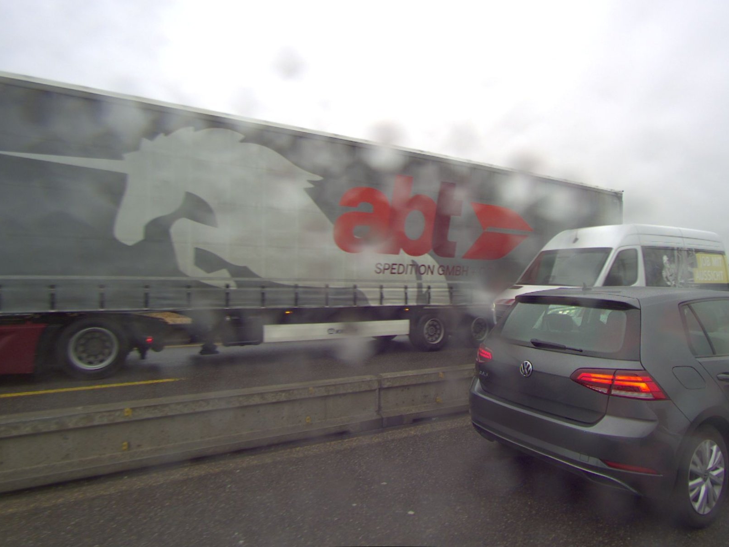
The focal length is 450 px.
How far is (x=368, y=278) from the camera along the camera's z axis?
8812mm

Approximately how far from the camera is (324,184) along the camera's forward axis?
27.5ft

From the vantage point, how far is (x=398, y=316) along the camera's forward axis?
931cm

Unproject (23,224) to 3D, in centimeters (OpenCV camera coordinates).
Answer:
(-462, -65, 636)

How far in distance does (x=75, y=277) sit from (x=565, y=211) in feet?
34.8

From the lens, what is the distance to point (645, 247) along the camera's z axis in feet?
26.6

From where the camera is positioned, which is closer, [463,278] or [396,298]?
[396,298]

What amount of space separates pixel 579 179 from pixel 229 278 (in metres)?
9.33

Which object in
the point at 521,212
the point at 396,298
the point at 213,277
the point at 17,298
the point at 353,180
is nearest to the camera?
the point at 17,298

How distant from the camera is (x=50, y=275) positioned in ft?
21.3

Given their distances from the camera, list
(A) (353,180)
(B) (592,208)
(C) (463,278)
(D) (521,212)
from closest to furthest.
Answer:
(A) (353,180) → (C) (463,278) → (D) (521,212) → (B) (592,208)

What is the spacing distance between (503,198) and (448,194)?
1651 millimetres

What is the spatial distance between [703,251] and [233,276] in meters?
9.50

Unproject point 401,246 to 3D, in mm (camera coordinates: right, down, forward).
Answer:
(768, -536, 9280)

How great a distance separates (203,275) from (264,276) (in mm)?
989

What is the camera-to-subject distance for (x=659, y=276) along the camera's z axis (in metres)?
8.10

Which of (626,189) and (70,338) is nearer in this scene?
(70,338)

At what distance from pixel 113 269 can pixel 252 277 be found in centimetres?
202

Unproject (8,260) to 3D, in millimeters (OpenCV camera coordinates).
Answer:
(-4810, -163, 6347)

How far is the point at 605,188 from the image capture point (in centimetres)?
1225

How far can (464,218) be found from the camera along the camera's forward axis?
9.97 metres

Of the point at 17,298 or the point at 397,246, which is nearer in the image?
the point at 17,298

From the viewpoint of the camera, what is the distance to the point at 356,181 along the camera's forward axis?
8.62 meters
